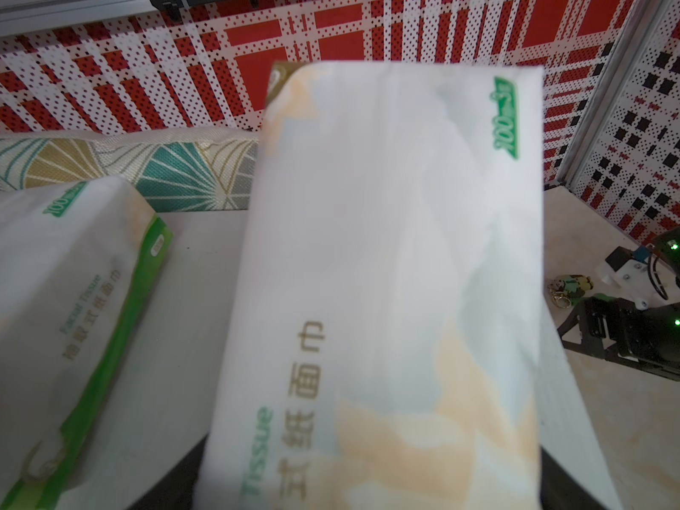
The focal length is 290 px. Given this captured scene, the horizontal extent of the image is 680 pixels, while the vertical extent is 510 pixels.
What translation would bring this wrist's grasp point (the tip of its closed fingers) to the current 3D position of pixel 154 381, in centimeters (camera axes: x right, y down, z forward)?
(-9.8, 0.8, 5.3)

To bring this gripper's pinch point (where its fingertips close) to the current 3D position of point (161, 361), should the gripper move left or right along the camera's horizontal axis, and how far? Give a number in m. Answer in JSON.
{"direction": "left", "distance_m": 0.098}

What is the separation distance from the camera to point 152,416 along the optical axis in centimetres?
13.8

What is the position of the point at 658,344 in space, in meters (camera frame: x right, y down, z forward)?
(0.365, 0.096, 0.296)

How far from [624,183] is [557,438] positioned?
0.783 meters

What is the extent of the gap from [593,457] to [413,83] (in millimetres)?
138

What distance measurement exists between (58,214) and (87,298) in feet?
0.132

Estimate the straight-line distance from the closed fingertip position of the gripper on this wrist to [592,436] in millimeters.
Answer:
90

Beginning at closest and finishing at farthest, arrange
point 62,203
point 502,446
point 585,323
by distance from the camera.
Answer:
point 502,446 → point 62,203 → point 585,323

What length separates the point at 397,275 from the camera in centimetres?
6.6

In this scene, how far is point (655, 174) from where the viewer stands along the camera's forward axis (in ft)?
1.752

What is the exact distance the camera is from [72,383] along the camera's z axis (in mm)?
128

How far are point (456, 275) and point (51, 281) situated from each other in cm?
15.7

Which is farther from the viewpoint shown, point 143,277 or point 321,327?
point 143,277

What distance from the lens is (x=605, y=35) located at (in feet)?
1.626

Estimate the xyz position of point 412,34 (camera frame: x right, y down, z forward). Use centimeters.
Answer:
(11.3, -31.6, 42.6)

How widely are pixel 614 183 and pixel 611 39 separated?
286 mm

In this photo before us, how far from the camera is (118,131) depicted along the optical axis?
41.9 centimetres

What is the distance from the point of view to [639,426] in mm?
367

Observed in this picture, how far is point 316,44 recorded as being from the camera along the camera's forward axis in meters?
0.405

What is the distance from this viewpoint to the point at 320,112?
0.269 ft

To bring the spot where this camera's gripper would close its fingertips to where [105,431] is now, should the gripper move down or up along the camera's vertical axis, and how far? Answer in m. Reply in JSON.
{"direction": "down", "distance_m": 0.023}

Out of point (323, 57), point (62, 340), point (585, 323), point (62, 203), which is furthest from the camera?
point (323, 57)

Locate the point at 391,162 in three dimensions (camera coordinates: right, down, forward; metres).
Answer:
(0.014, -0.023, 0.074)

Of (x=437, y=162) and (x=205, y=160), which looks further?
(x=205, y=160)

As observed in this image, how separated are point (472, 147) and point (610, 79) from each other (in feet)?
2.563

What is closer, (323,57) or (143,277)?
(143,277)
